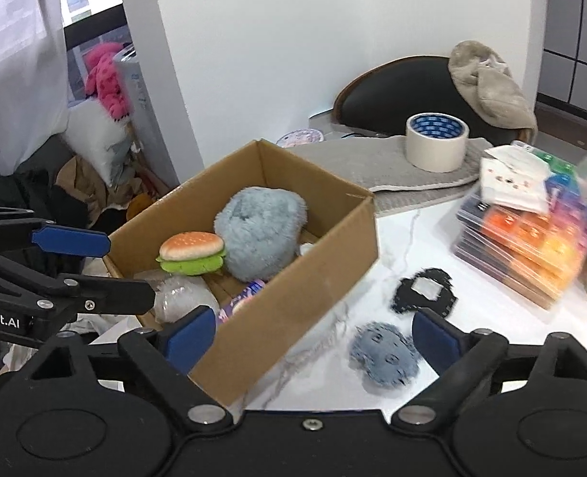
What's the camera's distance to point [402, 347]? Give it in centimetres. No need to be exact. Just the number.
27
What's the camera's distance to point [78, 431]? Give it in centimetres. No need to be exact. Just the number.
5
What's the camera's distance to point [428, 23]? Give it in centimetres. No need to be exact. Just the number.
76
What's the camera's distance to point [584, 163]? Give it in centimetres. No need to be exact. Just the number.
25
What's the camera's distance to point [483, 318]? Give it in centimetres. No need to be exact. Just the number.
30
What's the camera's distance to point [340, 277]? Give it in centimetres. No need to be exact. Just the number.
29
